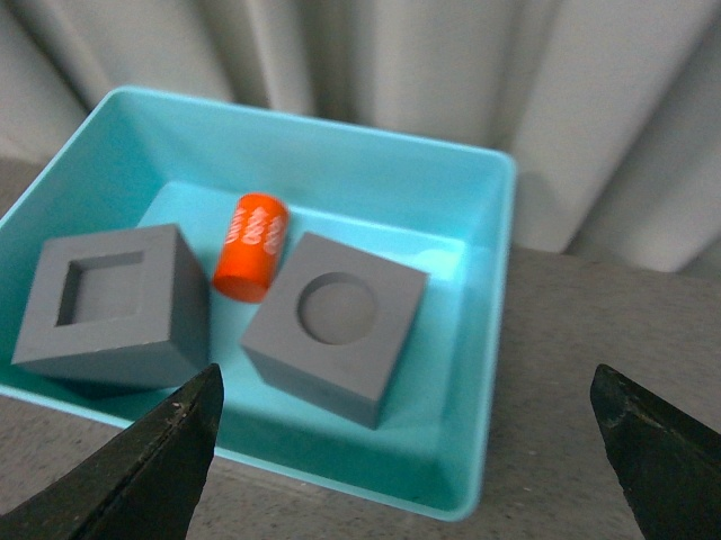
Operator: Is the orange cylinder @ x=251, y=252's width under 90 millimeters?
Robot: yes
Operator: how far is it the box @ x=156, y=158 to the orange cylinder @ x=251, y=252
Robot: 152 millimeters
Operator: What is the true length of the orange cylinder @ x=251, y=252, not its size in pixels?
Robot: 89 millimeters
